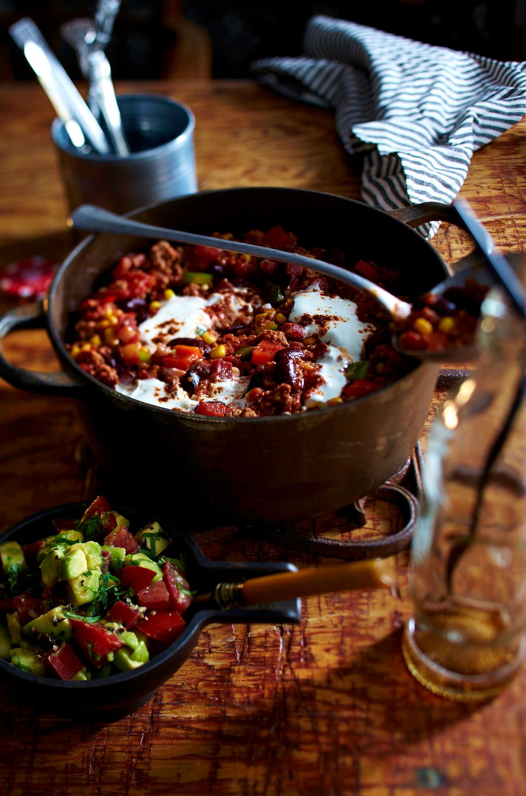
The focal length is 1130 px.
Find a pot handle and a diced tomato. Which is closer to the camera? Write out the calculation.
Pot handle: at (426, 214), depth ≈ 79.7 cm
Diced tomato: at (95, 641), depth ≈ 64.9 cm
Depths: 64.9 < 79.7
Answer: diced tomato
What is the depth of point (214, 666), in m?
0.698
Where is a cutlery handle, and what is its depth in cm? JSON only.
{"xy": [307, 582], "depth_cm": 60.2}
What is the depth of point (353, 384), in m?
0.731
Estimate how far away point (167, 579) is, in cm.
67.7
